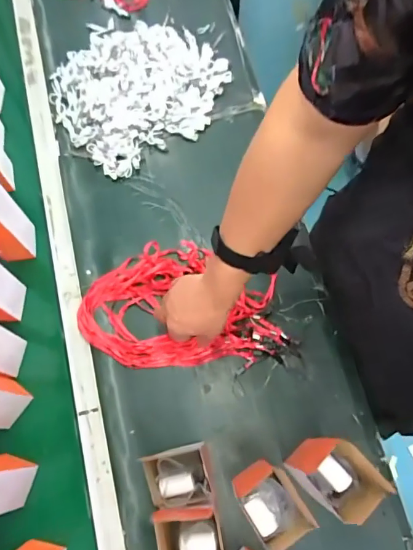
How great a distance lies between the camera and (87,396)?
26.42 inches

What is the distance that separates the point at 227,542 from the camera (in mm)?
583

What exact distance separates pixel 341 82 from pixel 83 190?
0.58m

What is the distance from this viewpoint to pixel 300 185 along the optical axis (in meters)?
0.43

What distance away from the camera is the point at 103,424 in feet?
2.12

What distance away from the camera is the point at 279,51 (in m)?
2.28

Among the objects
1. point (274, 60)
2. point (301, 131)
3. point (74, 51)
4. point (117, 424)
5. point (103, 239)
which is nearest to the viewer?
point (301, 131)

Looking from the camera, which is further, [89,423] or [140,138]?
[140,138]

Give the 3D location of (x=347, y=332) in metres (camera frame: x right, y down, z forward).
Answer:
(0.255, 0.108, 0.780)

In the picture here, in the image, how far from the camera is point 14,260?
756 mm

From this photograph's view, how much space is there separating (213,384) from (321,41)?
19.78 inches

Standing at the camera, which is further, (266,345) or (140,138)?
(140,138)

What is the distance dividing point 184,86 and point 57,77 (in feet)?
0.89

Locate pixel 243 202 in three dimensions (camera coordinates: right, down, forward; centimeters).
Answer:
(3.9, -7.7, 47.2)

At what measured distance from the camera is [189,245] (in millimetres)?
744

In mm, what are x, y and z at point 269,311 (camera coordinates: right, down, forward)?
(104, 63, 707)

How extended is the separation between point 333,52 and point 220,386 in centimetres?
50.0

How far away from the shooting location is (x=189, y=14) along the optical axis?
0.93 metres

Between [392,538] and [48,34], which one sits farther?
[48,34]

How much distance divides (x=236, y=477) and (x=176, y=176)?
54.1 centimetres

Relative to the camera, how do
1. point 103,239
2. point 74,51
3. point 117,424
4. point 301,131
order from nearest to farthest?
1. point 301,131
2. point 117,424
3. point 103,239
4. point 74,51

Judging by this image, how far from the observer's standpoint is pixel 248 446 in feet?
2.11

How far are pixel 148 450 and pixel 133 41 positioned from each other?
0.77 meters
